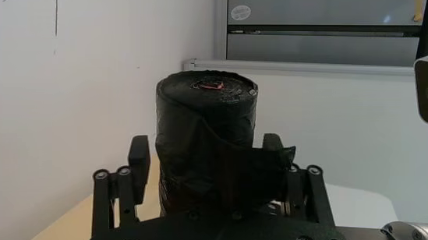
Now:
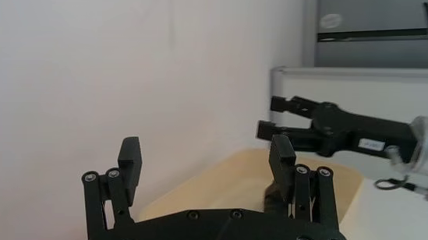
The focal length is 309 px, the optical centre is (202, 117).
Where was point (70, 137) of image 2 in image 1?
out of view
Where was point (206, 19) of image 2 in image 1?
[105, 0]
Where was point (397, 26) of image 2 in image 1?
[300, 21]
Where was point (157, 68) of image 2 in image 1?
[39, 59]
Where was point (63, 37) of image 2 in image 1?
out of view
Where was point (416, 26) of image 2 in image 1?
[317, 23]
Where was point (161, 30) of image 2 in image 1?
[43, 10]
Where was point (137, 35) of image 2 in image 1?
[5, 15]
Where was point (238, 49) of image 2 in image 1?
[145, 38]
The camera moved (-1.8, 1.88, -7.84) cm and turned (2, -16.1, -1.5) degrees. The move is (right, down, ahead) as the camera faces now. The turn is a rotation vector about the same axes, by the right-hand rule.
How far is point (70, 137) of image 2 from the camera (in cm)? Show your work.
Match in image 1: out of view, so can't triangulate
Depth ≈ 43.1 cm
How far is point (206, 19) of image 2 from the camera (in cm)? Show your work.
Match in image 1: (105, 0)
Lens distortion: small
Without the rotation = (105, 0) rotated by (-2, 16.1, 1.5) degrees = (198, 16)
Parallax in x = 198 - 206 = -8 px, too small to triangulate
Depth ≈ 65.0 cm
